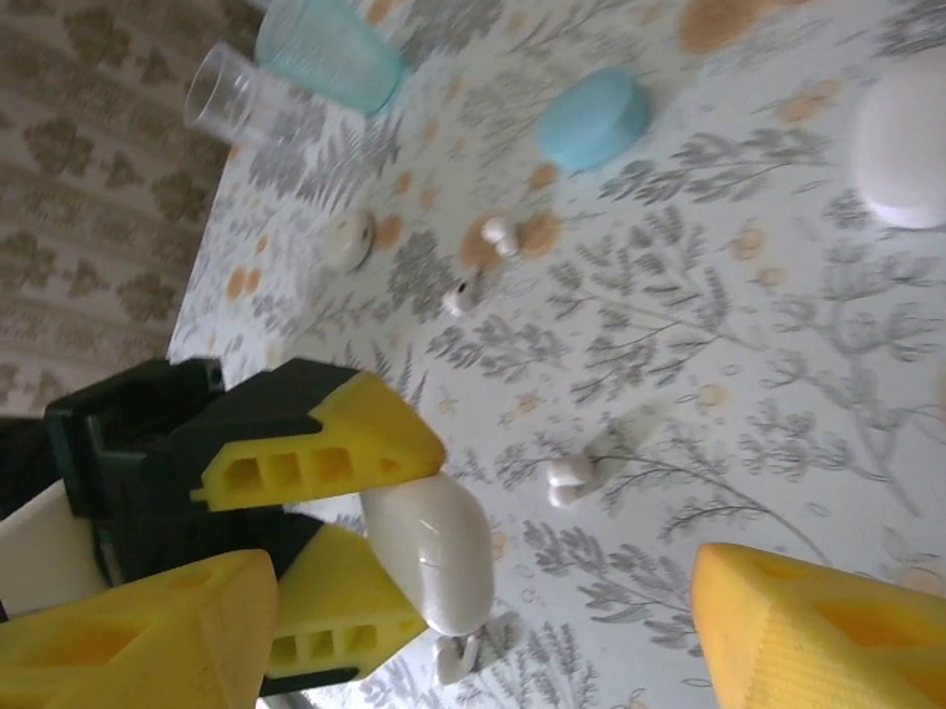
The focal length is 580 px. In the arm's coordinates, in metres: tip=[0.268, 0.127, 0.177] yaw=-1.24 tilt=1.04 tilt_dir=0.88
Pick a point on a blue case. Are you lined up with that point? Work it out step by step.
Blue case: at (594, 120)
Spot straight below the gripper: (784, 573)
Gap right in the picture ≈ -0.037 m
Gap up in the picture ≈ 0.215 m
Picture right, in the arm's axes = (cos(yaw), sin(yaw)) = (cos(-1.24), sin(-1.24)) = (0.325, -0.946)
Picture up, in the arm's axes = (-sin(yaw), cos(yaw)) = (0.946, 0.325)
Move = gap right * picture right + gap up * picture up = -0.037 * (0.325, -0.946) + 0.215 * (0.946, 0.325) = (0.191, 0.105) m
Target = tip + move = (0.268, 0.127) + (0.191, 0.105) = (0.459, 0.232) m
Length of the move = sqrt(0.191^2 + 0.105^2) = 0.218 m
Lined up (within 0.02 m)? 0.218 >= 0.02, so no
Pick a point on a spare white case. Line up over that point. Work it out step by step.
Spare white case: at (902, 141)
Spot straight below the gripper: (784, 573)
Gap right in the picture ≈ 0.073 m
Gap up in the picture ≈ 0.135 m
Picture right, in the arm's axes = (cos(yaw), sin(yaw)) = (cos(-1.24), sin(-1.24)) = (0.325, -0.946)
Picture up, in the arm's axes = (-sin(yaw), cos(yaw)) = (0.946, 0.325)
Move = gap right * picture right + gap up * picture up = 0.073 * (0.325, -0.946) + 0.135 * (0.946, 0.325) = (0.151, -0.025) m
Target = tip + move = (0.268, 0.127) + (0.151, -0.025) = (0.419, 0.102) m
Length of the move = sqrt(0.151^2 + (-0.025)^2) = 0.153 m
Lined up before the move (within 0.02 m)? 0.153 >= 0.02, so no
